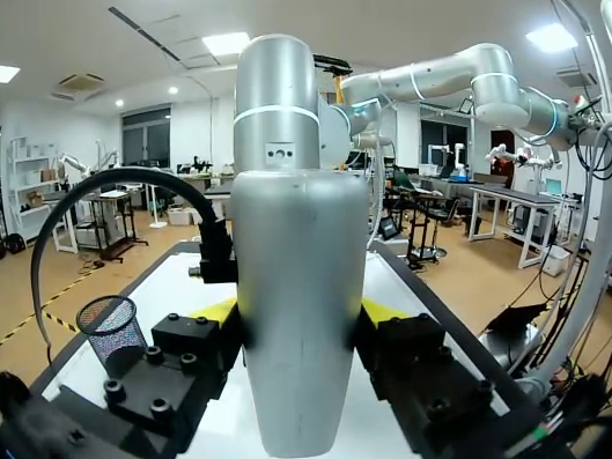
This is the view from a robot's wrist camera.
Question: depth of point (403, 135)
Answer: 4953 millimeters.

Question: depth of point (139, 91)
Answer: 3447 millimeters.

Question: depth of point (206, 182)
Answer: 3949 millimeters.

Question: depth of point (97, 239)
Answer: 2068 millimeters.

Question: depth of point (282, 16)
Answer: 1895 millimeters.

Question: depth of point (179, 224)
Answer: 3653 millimeters.

